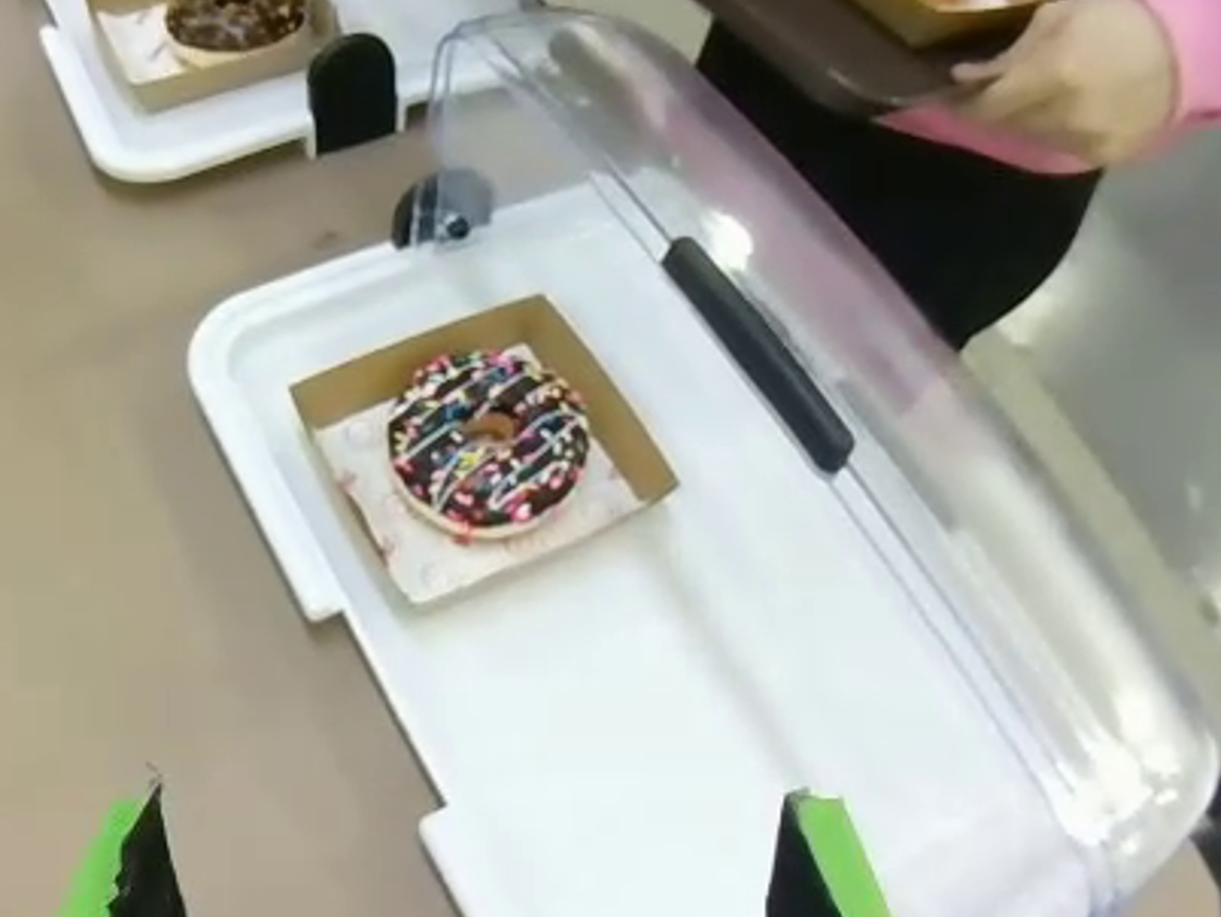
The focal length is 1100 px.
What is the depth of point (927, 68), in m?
0.462
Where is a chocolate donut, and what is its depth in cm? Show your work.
Location: (487, 432)
Opposite edges: (387, 444), (587, 444)
Span in the image = 587 - 387 = 200 px
Real span ≈ 9.2 cm
Distance = focal length * real span / span in the image = 1100 * 9.2 / 200 = 50.6 cm
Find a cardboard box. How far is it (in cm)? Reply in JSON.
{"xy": [918, 22], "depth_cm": 46.0}
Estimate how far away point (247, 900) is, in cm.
43.4
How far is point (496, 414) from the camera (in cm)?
50.6
